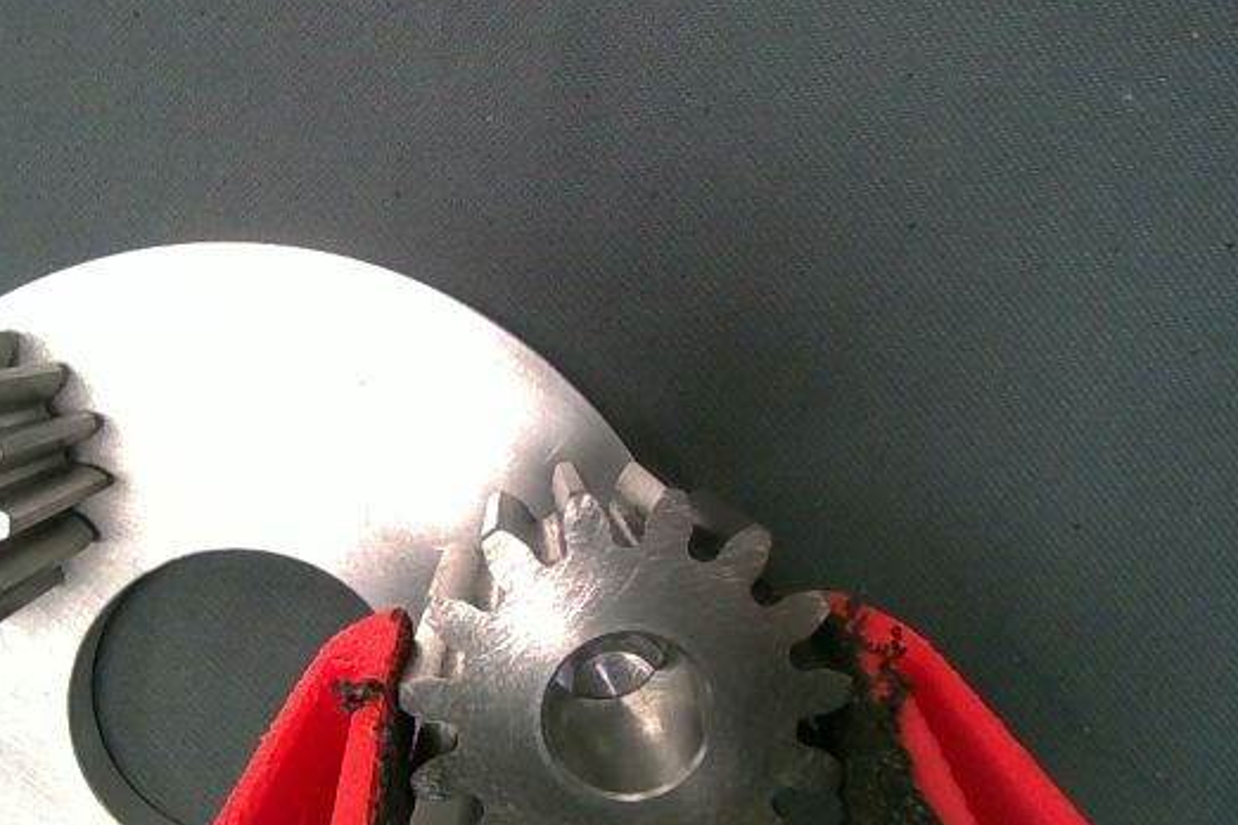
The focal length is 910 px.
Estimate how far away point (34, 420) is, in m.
0.12
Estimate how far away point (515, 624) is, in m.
0.08
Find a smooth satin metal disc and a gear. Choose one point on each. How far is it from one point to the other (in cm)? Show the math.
Smooth satin metal disc: at (307, 406), depth ~ 12.9 cm
Gear: at (655, 776), depth ~ 8.3 cm
Offset in the image plane ~ 5.5 cm
Depth offset = 12.9 - 8.3 = 4.6 cm
Total distance = sqrt(offset in the image plane**2 + depth offset**2) = sqrt(5.5**2 + 4.6**2) = 7.2 cm
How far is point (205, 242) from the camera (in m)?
0.13
